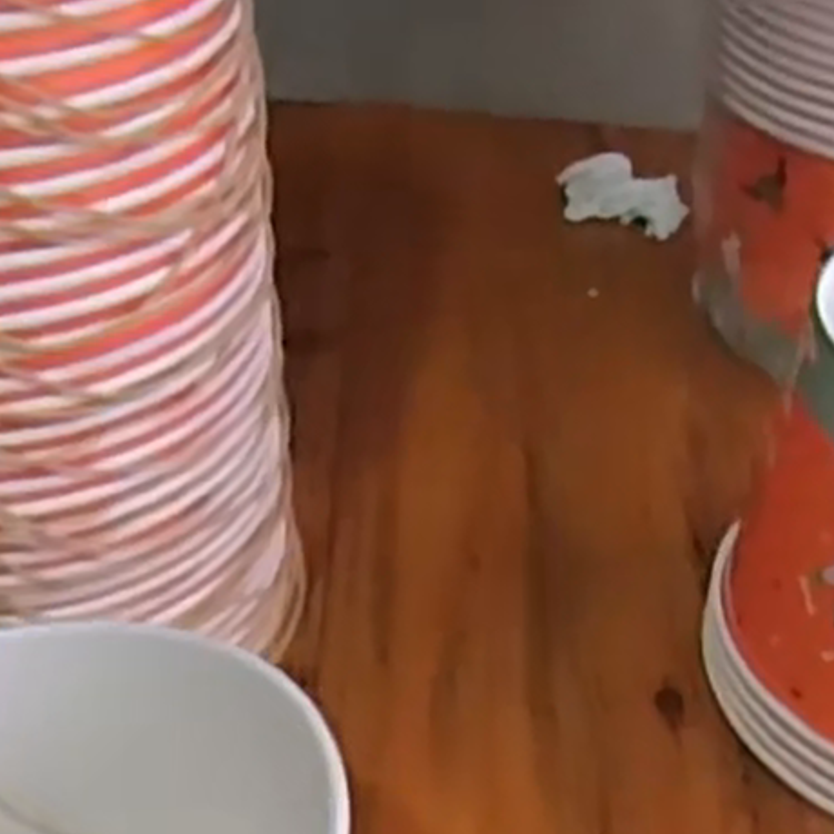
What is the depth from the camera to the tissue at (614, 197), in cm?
80.7
